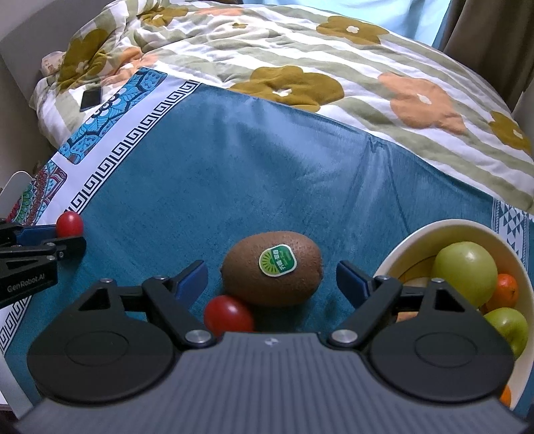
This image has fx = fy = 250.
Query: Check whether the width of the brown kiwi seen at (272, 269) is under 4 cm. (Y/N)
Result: N
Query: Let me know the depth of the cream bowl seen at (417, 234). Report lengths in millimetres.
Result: 151 mm
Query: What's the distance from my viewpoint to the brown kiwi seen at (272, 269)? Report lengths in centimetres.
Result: 14.1 cm
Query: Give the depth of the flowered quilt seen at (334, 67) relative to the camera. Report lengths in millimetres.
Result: 624 mm
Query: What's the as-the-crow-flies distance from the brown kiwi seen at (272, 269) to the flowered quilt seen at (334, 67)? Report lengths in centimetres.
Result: 68.0 cm
